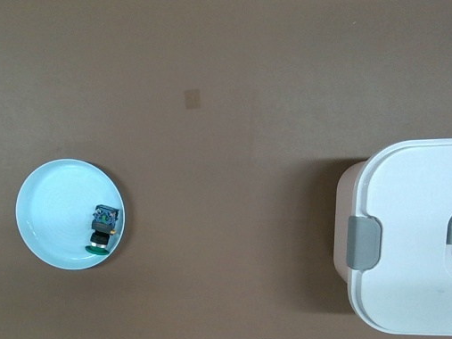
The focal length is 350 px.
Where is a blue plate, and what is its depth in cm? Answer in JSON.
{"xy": [59, 196], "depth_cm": 58.5}
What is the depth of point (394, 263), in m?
0.406
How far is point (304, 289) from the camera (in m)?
0.578
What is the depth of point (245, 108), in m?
0.542
